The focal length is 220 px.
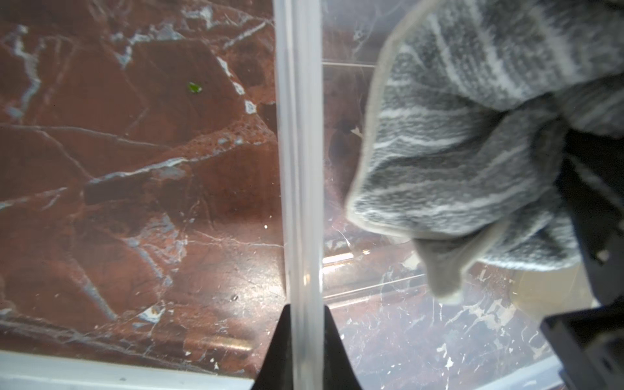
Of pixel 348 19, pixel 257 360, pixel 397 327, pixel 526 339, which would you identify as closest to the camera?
pixel 348 19

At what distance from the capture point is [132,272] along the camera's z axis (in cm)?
11.5

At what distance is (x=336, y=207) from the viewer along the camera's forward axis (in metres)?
0.138

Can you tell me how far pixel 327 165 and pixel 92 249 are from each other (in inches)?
4.99

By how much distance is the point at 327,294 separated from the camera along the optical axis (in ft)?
0.490

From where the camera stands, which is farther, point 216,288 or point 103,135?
point 216,288

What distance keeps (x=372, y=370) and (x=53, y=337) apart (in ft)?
0.675

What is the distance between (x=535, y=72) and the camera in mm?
65

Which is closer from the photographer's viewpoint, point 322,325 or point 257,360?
point 322,325

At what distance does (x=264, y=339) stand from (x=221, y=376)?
0.034 m

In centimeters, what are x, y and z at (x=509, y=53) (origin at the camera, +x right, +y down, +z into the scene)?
(6.0, -4.0, 6.5)

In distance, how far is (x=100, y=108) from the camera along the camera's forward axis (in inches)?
3.82

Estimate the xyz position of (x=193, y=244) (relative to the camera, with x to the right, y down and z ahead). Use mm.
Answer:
(-64, 26, 120)

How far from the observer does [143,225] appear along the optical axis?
0.111 m

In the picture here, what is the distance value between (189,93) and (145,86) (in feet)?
0.060

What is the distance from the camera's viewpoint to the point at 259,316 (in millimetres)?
140

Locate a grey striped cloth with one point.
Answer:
[473, 135]

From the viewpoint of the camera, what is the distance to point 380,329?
17.1 centimetres
